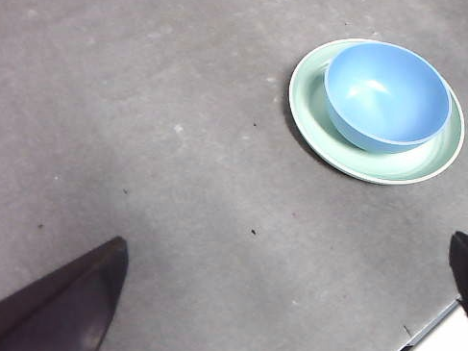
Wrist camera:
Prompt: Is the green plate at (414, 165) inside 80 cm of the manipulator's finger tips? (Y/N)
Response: Y

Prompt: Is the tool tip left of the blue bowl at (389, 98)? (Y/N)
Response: Y

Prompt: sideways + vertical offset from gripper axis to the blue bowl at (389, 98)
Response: right: 11.3 cm / down: 5.9 cm

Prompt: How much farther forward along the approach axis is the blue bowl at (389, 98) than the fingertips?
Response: 38.7 cm

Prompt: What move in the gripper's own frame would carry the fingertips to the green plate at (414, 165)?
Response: right: 13.3 cm / down: 11.9 cm / forward: 33.0 cm

